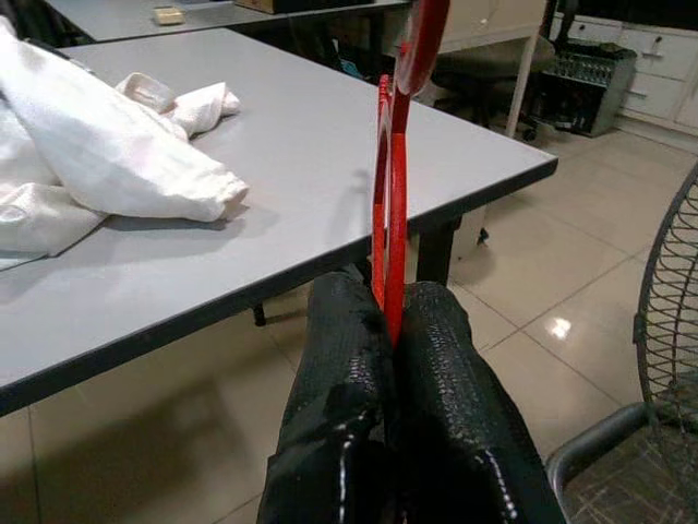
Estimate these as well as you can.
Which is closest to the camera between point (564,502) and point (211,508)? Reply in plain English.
Point (564,502) is the nearer one.
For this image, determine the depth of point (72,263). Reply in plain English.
Roughly 9.9 in from the viewpoint.
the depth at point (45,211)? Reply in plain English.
I'd say 9.8 in.
